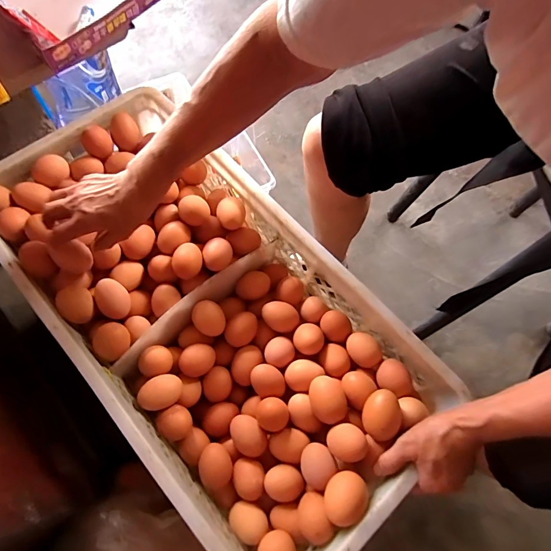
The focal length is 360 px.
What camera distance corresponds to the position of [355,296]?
48.0 cm

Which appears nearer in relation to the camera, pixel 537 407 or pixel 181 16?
pixel 537 407

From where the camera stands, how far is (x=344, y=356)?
492 millimetres

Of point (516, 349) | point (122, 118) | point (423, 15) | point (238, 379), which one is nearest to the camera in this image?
point (423, 15)

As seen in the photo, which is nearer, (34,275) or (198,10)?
(34,275)

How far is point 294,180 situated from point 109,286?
592 millimetres

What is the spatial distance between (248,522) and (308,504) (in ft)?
0.255

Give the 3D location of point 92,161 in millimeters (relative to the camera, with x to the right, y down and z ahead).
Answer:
(-273, -167, 531)

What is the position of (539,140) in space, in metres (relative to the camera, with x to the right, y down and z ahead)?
(0.187, -0.095, 0.279)

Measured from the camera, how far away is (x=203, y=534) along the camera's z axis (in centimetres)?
34.3

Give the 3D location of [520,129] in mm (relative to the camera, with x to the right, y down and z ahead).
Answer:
(181, -107, 291)

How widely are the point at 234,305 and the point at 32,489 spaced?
0.322 meters

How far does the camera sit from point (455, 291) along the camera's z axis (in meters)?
0.849

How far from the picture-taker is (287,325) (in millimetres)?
512

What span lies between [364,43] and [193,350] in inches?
15.05

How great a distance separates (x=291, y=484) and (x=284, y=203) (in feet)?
2.173

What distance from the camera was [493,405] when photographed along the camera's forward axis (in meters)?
0.357

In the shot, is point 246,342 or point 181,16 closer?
point 246,342

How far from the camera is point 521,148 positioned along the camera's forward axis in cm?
34.7

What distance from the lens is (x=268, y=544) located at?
1.255 ft

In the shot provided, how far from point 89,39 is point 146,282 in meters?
0.342

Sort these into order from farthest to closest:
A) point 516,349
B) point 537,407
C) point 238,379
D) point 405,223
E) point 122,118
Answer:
point 405,223 > point 516,349 > point 122,118 > point 238,379 > point 537,407

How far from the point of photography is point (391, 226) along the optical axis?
3.033 feet
